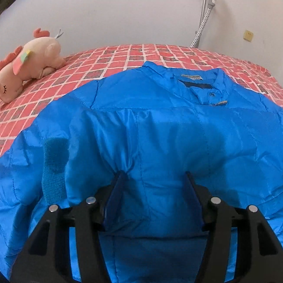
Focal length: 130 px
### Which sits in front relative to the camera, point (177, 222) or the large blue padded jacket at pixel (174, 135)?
Point (177, 222).

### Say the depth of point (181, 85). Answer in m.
Approximately 0.193 m.

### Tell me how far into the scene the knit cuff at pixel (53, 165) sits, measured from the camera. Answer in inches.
Approximately 4.0 in.

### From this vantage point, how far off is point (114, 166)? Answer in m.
Approximately 0.115 m.

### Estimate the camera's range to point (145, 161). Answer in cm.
Approximately 11.6 cm.

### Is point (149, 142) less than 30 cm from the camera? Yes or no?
Yes.

